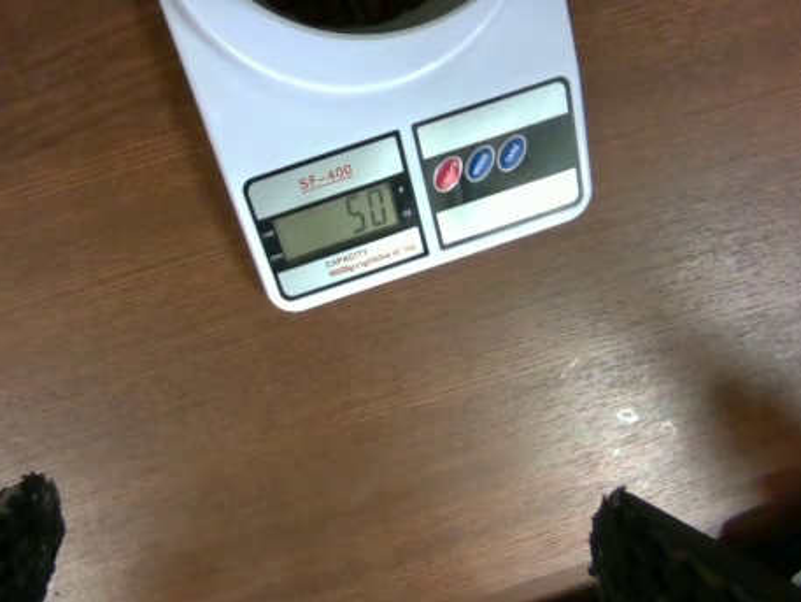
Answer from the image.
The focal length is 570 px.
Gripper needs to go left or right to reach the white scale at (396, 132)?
right
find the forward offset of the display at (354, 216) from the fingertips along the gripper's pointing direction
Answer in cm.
16.7 cm
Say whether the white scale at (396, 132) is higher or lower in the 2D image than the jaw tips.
higher
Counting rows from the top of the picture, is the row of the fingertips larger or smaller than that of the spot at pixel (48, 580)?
smaller
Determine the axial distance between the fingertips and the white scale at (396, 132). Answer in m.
0.172 m
